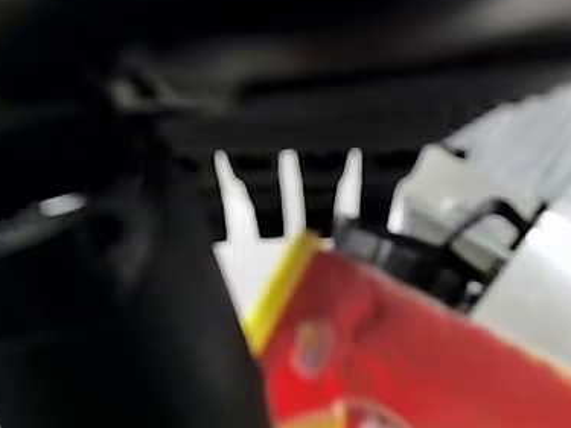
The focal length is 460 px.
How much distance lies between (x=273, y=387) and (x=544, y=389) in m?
0.072

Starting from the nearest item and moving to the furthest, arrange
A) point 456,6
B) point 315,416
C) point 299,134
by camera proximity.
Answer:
1. point 456,6
2. point 299,134
3. point 315,416

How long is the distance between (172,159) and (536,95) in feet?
0.166

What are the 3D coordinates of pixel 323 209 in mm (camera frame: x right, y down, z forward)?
(11, -1, 129)

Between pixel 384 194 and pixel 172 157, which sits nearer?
pixel 172 157

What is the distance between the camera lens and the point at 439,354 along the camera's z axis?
118mm

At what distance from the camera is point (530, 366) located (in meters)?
0.119

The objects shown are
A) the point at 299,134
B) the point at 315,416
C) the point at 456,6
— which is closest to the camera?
the point at 456,6

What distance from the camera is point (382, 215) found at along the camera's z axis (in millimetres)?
136

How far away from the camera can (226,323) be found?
0.070m

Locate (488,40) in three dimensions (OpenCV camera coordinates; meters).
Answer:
(0.023, -0.020, 0.052)

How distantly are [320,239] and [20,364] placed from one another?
0.086 metres

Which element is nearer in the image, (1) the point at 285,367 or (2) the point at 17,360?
(2) the point at 17,360

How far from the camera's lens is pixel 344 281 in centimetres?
12.5

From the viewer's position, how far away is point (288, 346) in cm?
12.1

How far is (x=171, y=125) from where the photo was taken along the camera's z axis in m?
0.065

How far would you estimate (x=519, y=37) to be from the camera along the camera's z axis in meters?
0.051

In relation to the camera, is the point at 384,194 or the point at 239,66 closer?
the point at 239,66

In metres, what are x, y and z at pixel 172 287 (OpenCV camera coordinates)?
(-0.015, 0.010, 0.061)

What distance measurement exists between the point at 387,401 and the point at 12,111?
103 mm

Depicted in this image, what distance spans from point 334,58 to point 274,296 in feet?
0.266

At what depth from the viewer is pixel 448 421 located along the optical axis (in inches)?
4.50

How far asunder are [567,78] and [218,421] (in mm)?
66
